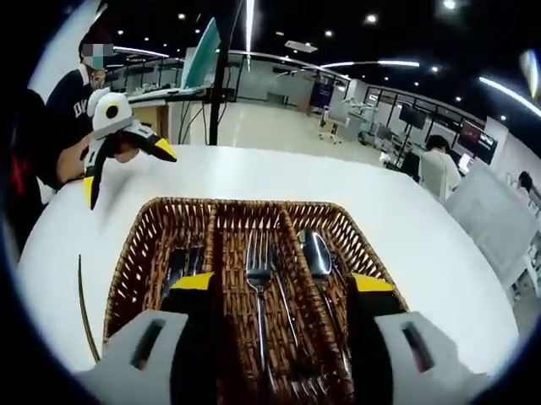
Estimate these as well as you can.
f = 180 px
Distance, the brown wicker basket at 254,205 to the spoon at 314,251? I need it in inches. 3.4 inches
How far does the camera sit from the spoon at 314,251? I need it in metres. 0.186 metres
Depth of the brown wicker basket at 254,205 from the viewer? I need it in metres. 0.205 metres
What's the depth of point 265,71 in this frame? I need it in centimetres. 459.3 centimetres
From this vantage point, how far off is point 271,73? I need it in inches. 182.9 inches
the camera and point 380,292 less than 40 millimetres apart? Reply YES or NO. NO
